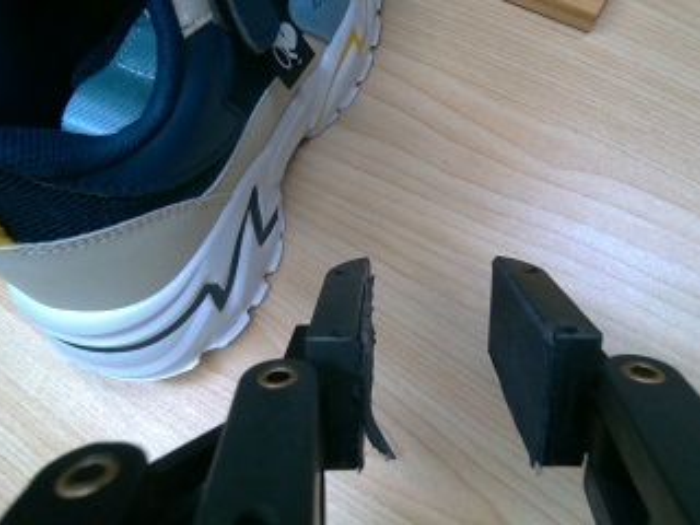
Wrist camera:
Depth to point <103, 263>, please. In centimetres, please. 13.0 centimetres
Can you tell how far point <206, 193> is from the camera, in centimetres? 14.1 centimetres
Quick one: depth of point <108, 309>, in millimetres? 144 millimetres
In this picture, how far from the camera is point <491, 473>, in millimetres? 153 millimetres
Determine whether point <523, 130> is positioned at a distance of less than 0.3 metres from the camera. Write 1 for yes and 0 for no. 1
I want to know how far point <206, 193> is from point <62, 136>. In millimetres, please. 41 millimetres
